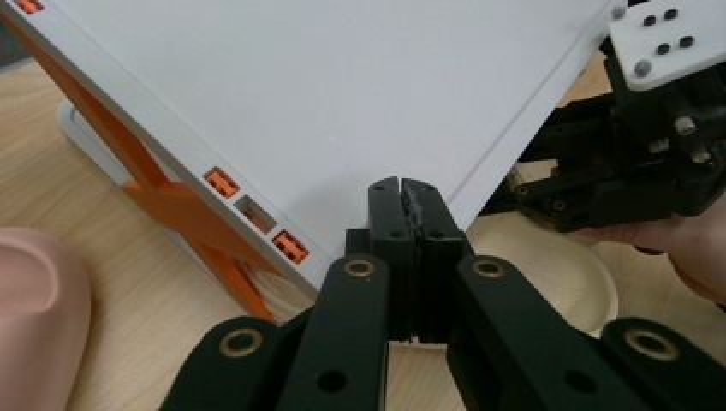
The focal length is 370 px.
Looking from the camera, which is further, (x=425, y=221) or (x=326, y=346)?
(x=425, y=221)

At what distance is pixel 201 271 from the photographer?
25.4 centimetres

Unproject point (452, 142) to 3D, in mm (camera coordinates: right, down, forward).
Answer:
(33, -22, 133)

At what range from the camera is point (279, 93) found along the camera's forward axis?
0.122 m

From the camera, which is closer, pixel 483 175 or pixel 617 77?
pixel 483 175

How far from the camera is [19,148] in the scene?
260 mm

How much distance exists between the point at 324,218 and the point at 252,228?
0.069 feet

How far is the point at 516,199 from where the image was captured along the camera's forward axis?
0.690 ft

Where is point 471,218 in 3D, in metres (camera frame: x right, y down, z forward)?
(0.031, 0.004, 0.106)

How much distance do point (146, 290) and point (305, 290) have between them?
0.193 m

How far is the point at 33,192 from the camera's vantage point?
0.821 feet

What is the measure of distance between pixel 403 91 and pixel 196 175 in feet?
0.254

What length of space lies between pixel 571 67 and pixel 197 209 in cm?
16.8

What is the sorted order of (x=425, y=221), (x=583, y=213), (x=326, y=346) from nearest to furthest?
1. (x=326, y=346)
2. (x=425, y=221)
3. (x=583, y=213)

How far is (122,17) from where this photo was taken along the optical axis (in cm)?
11.8

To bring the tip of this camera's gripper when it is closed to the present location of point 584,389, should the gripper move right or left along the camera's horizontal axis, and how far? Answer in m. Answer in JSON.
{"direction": "right", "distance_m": 0.019}

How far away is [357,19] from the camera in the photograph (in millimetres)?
143

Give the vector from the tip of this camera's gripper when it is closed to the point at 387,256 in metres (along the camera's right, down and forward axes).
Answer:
(-0.005, 0.004, -0.035)

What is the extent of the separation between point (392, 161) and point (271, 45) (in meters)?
0.059

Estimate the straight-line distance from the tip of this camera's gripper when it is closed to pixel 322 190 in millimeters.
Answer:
25

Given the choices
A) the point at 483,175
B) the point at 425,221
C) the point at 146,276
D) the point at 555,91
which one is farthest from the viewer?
the point at 146,276

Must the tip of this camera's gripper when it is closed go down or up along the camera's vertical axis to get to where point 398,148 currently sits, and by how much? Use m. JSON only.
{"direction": "up", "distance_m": 0.026}

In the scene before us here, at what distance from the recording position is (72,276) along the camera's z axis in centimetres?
20.9

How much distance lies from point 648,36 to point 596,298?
246mm

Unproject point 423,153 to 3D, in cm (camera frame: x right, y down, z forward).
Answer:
(2.2, -1.8, 12.8)

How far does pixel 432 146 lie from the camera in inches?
5.12
